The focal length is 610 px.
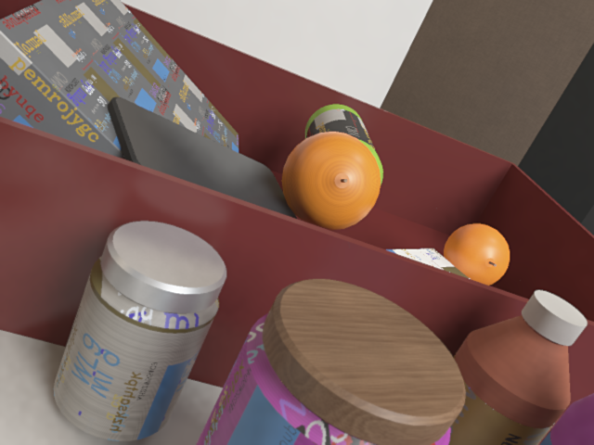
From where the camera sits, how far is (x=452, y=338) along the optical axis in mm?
373

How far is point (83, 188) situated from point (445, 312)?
21.5cm

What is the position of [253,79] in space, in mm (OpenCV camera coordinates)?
(-48, -161, 684)

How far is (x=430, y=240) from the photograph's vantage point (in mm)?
751

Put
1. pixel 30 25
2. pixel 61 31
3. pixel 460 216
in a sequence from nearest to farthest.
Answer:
pixel 30 25 < pixel 61 31 < pixel 460 216

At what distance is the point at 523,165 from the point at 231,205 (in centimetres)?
158.1

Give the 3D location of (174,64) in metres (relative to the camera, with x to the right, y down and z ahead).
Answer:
(-0.119, -0.153, 0.592)

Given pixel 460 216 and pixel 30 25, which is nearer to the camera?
pixel 30 25

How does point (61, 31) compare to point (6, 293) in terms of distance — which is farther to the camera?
point (61, 31)

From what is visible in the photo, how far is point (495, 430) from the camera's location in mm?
321

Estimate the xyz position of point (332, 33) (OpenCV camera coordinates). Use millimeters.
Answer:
(55, -291, 942)

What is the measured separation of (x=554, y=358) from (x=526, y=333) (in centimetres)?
1.8

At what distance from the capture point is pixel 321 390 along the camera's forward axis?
20.0cm

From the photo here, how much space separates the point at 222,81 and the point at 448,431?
52.6 cm

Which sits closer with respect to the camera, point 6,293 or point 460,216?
point 6,293

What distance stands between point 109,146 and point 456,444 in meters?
0.256

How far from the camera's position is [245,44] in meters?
0.891

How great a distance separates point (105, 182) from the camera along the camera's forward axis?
0.307 m

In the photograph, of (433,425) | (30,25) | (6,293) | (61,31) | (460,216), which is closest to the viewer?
(433,425)

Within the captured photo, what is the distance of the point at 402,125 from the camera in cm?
72.5

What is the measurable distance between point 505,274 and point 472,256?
0.175 metres

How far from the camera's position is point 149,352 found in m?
0.278

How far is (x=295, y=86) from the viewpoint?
69.2 centimetres
